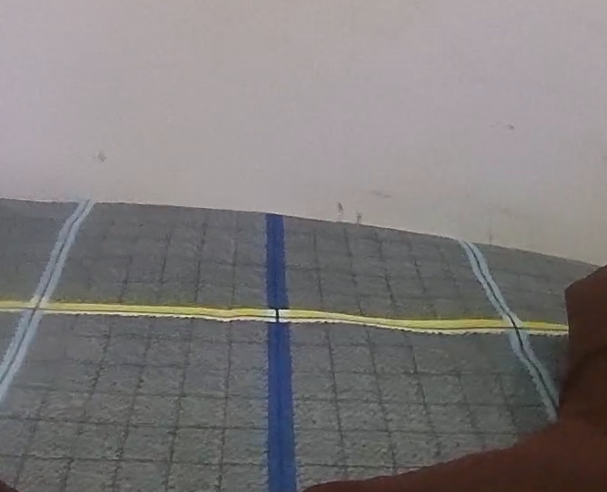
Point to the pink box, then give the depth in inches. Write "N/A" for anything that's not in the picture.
N/A
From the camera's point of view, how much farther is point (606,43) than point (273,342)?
2.9 in
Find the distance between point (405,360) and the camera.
10.3 in
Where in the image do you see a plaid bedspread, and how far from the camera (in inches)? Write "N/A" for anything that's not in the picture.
(153,359), 9.8 in
